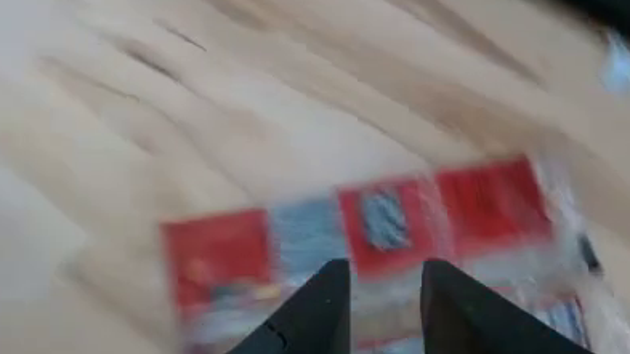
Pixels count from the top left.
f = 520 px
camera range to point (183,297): 0.209m
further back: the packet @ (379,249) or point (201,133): point (201,133)
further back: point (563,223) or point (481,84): point (481,84)
